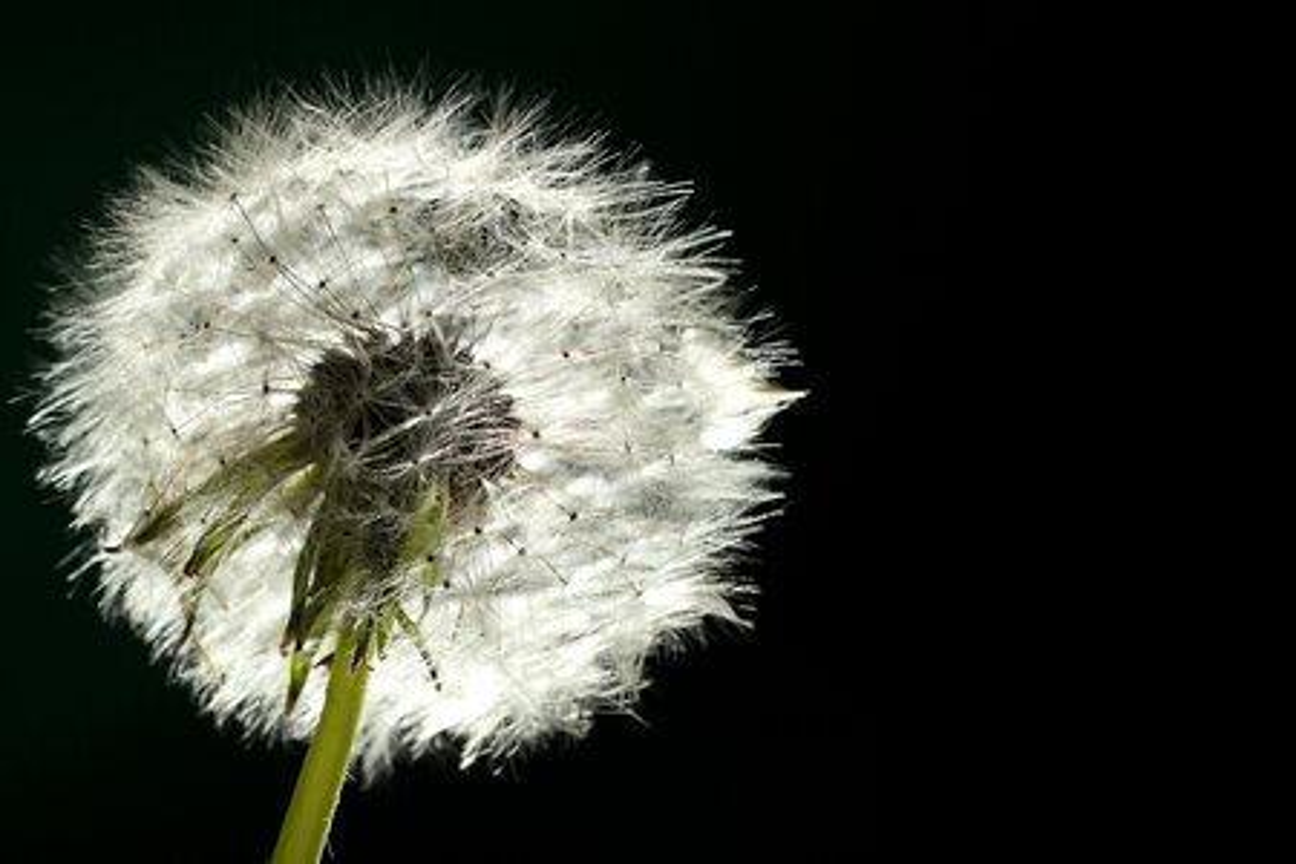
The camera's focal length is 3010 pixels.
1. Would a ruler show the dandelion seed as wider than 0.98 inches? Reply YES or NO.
YES
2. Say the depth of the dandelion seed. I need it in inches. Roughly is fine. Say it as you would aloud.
six inches
